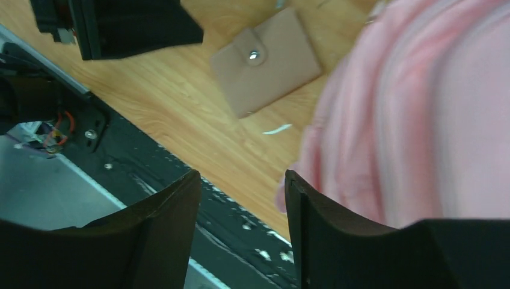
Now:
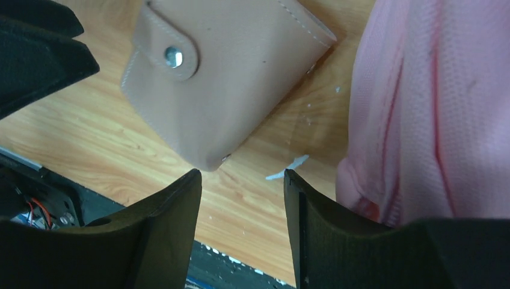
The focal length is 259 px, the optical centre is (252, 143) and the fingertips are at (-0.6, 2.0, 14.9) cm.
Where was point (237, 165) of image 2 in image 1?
[250, 121]
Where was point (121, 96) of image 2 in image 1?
[196, 64]
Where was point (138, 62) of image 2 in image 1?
[230, 50]
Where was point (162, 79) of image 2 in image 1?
[242, 62]
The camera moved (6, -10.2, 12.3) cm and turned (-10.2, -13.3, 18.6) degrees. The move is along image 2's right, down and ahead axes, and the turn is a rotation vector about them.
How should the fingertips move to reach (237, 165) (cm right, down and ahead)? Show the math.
Same point in image 1: (250, 121)
Lens distortion: small
With the camera's turn undone = (250, 121) rotated by (10.2, 13.3, -18.6) degrees = (296, 65)
Parallax in y = 65 - 165 = -100 px
Pixels from centre = 65 - 143 = -78 px
Depth = (focal length * move down - pixels from centre * move ahead) / parallax = (259 * (-10.2) - (-78) * 12.3) / (-100) = (-2641.8 - (-959.4)) / (-100) = -1682.4 / (-100) = 16.8 cm
Right of the camera = (x - centre x) * depth / focal length = (237 - 252) * 16.8 / 259 = -1.0 cm
Down from the camera = (y - centre y) * depth / focal length = (165 - 143) * 16.8 / 259 = 1.4 cm
From the fingertips = (right, down, depth) - fingertips = (-1.0, 1.4, 16.8) - (-0.6, 2.0, 14.9) = (-0.4, -0.6, 1.9) cm
Between the fingers? no
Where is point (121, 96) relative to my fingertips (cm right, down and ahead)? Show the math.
Same point in image 1: (196, 64)
Lens distortion: small
With the camera's turn undone = (196, 64) rotated by (10.2, 13.3, -18.6) degrees = (224, 28)
Parallax in x = 224 - 121 = 103 px
Pixels from centre = 224 - 252 = -28 px
Depth = (focal length * move right - pixels from centre * move ahead) / parallax = (259 * 6 - (-28) * 12.3) / 103 = (1554 - (-344.4)) / 103 = 1898.4 / 103 = 18.4 cm
Right of the camera = (x - centre x) * depth / focal length = (121 - 252) * 18.4 / 259 = -9.3 cm
Down from the camera = (y - centre y) * depth / focal length = (96 - 143) * 18.4 / 259 = -3.3 cm
From the fingertips = (right, down, depth) - fingertips = (-9.3, -3.3, 18.4) - (-0.6, 2.0, 14.9) = (-8.7, -5.3, 3.5) cm
Between the fingers? no
